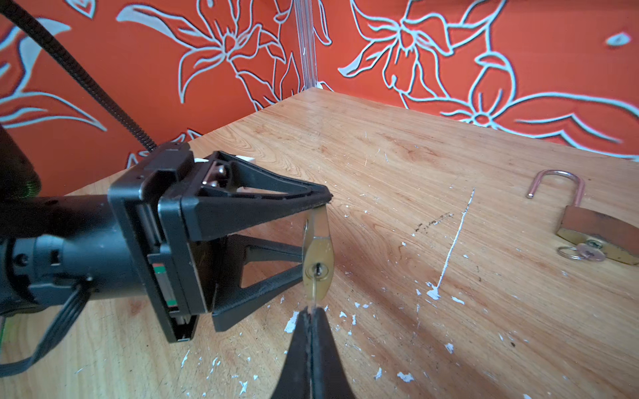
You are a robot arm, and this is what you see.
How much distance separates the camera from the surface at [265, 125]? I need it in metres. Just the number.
0.560
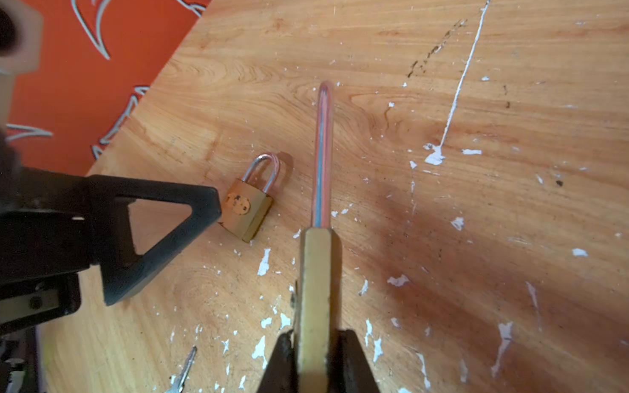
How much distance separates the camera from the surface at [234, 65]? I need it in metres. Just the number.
0.390
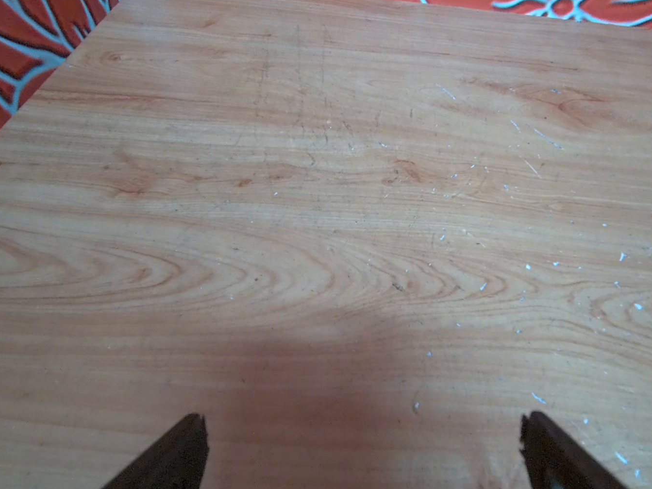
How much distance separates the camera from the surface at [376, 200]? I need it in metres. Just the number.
0.217
